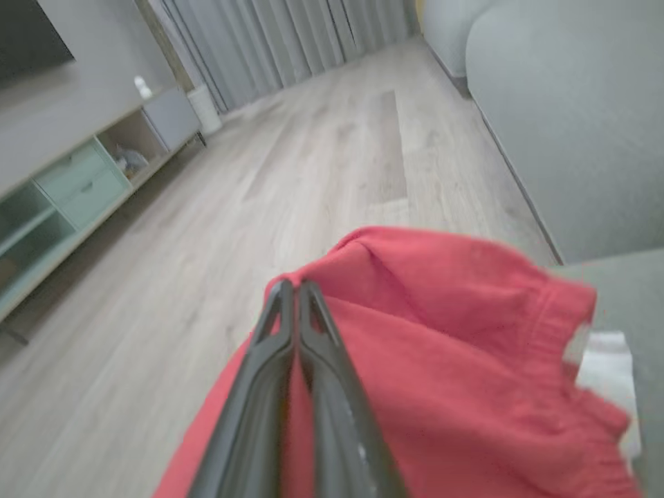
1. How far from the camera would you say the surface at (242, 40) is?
Roughly 122.7 inches.
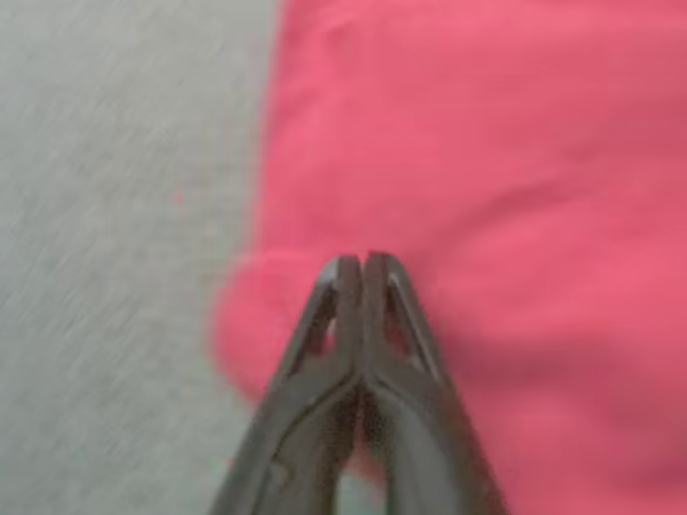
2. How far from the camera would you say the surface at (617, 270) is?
Roughly 3.3 inches.
